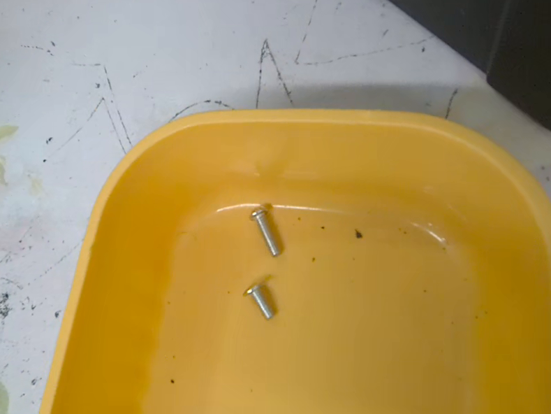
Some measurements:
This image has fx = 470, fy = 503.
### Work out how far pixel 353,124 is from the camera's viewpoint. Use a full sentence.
Relative to the camera, pixel 353,124 sits at a depth of 17.7cm.

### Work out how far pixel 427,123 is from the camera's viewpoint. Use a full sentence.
Relative to the camera, pixel 427,123 sits at a depth of 17.1cm.

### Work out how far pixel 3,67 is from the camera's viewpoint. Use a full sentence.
Relative to the camera, pixel 3,67 sits at a depth of 31.6cm.

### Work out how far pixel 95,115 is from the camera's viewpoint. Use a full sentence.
Relative to the camera, pixel 95,115 sits at a depth of 28.5cm.

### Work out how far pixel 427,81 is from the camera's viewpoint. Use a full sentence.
Relative to the camera, pixel 427,81 sits at a depth of 24.9cm.

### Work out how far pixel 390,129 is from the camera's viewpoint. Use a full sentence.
Relative to the camera, pixel 390,129 sits at a depth of 17.6cm.

